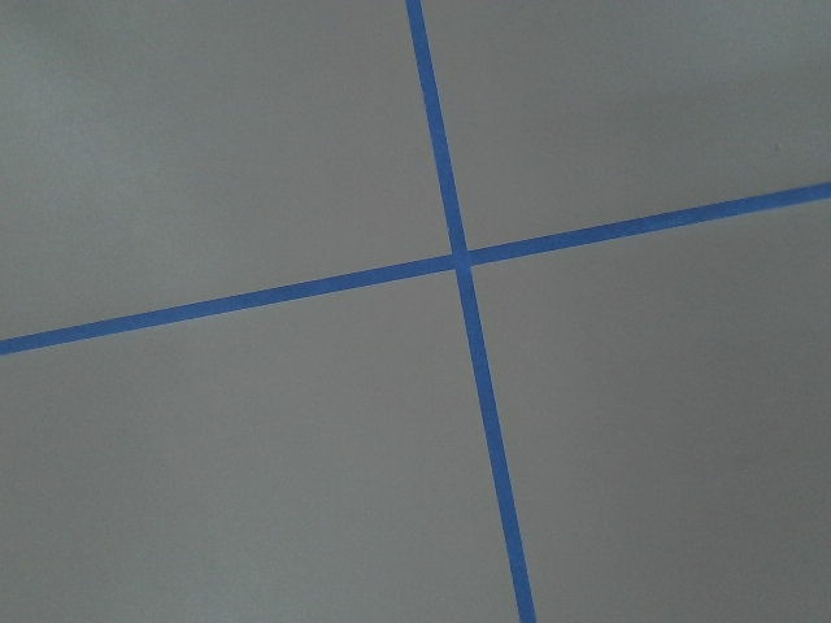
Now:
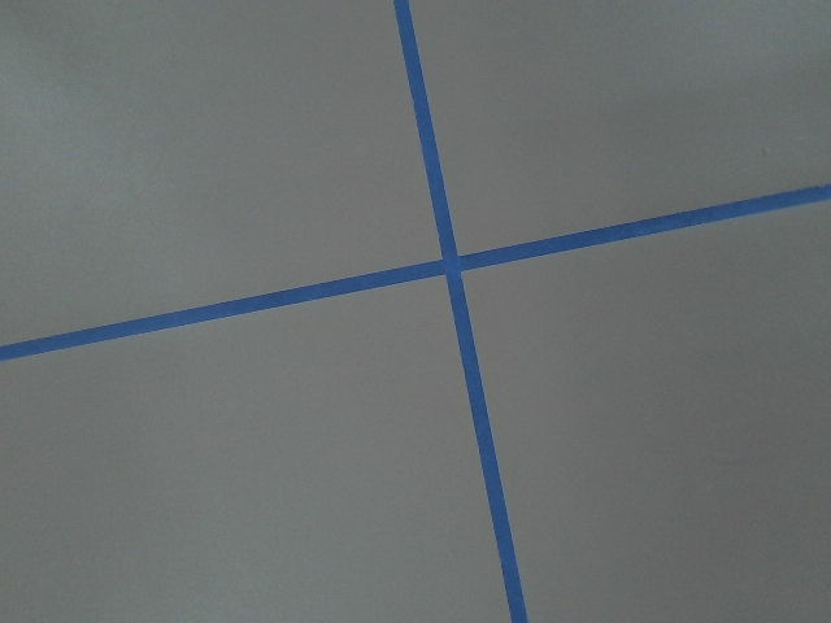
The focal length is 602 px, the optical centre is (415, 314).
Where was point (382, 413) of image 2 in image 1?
[390, 408]
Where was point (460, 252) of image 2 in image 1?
[469, 247]
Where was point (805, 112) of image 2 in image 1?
[818, 108]
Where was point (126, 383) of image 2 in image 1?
[133, 376]
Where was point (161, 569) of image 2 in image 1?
[167, 563]
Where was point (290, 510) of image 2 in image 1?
[297, 505]
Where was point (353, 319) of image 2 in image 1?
[362, 314]
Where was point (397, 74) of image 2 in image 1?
[408, 68]
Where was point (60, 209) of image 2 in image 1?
[68, 202]
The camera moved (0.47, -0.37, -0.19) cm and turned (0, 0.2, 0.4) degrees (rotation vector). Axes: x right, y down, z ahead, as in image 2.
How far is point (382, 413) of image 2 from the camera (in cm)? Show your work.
In image 1: (390, 408)
Lens distortion: small
Corrected for the turn = (390, 408) rotated by (0, -0.2, -0.4) degrees = (389, 408)
Parallax in x = 389 - 382 = 7 px, too small to triangulate
Depth ≈ 38.6 cm
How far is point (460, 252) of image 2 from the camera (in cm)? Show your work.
In image 1: (469, 247)
Lens distortion: small
Corrected for the turn = (469, 247) rotated by (0, -0.2, -0.4) degrees = (466, 247)
Parallax in x = 466 - 460 = 6 px, too small to triangulate
Depth ≈ 38.6 cm
